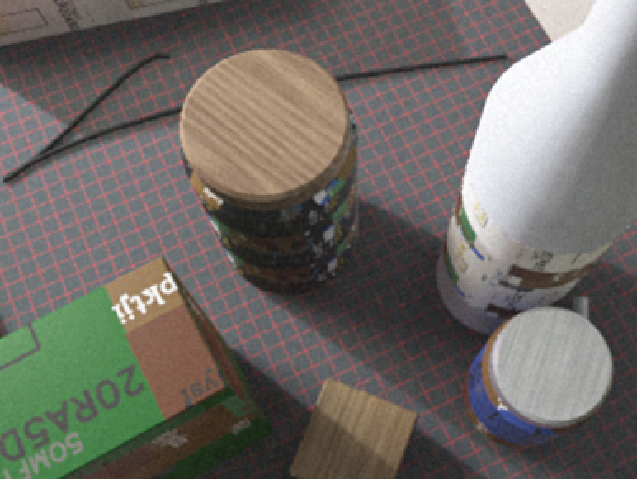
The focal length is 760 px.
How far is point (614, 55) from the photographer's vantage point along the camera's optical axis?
0.222m

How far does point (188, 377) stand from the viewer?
0.288m

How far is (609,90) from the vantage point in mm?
235

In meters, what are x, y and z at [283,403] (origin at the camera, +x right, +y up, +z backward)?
(-0.020, -0.096, -0.443)

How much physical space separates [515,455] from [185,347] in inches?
8.91

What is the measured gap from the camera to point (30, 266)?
0.481 m

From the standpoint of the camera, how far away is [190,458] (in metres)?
0.373

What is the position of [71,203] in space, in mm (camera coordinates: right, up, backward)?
(-157, 22, -494)

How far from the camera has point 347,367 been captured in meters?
0.449

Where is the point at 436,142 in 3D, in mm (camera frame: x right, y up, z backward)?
(78, 64, -497)

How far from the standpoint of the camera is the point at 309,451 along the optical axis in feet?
1.257

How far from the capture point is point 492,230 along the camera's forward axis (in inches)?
12.66

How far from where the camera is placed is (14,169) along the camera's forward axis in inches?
19.74
